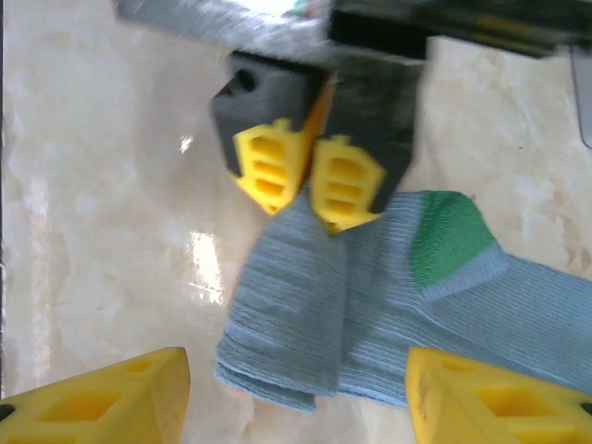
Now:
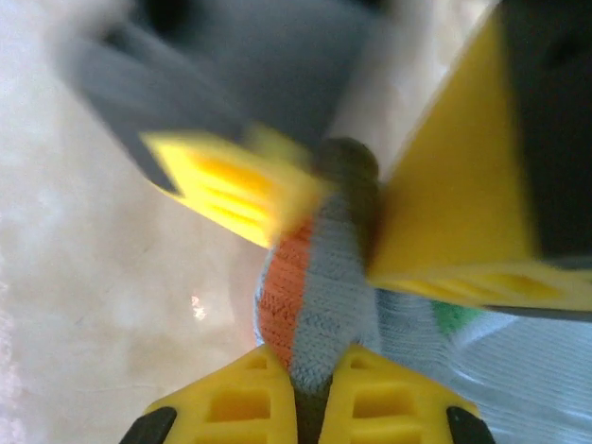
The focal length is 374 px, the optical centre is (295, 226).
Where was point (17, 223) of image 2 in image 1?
[107, 178]
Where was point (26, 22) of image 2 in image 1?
[118, 71]
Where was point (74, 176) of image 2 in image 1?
[140, 153]
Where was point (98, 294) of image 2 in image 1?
[152, 221]
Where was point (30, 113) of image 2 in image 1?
[117, 119]
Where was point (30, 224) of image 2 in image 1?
[114, 179]
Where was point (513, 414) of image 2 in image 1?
[456, 328]
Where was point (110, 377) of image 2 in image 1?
[157, 272]
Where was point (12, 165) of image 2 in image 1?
[106, 146]
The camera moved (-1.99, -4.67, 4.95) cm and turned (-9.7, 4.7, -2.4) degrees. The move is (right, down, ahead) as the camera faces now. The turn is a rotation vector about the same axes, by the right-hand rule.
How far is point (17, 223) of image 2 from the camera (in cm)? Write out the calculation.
Match in image 1: (107, 178)
Lens distortion: small
Corrected for the turn = (107, 178) rotated by (9.7, -4.7, 2.4) degrees = (62, 98)
Parallax in y = 98 - 223 = -125 px
Pixels from centre = 98 - 226 = -128 px
Depth = (focal length × move down - pixels from centre × move ahead) / parallax = (374 × (-4.67) - (-128) × 4.95) / (-125) = (-1746.58 - (-633.6)) / (-125) = -1112.98 / (-125) = 8.9 cm
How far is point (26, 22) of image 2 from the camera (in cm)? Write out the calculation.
Match in image 1: (118, 71)
Lens distortion: small
Corrected for the turn = (118, 71) rotated by (9.7, -4.7, 2.4) degrees = (68, -29)
Parallax in y = -29 - 22 = -51 px
Pixels from centre = -29 - 226 = -255 px
Depth = (focal length × move down - pixels from centre × move ahead) / parallax = (374 × (-4.67) - (-255) × 4.95) / (-51) = (-1746.58 - (-1262.25)) / (-51) = -484.33 / (-51) = 9.5 cm
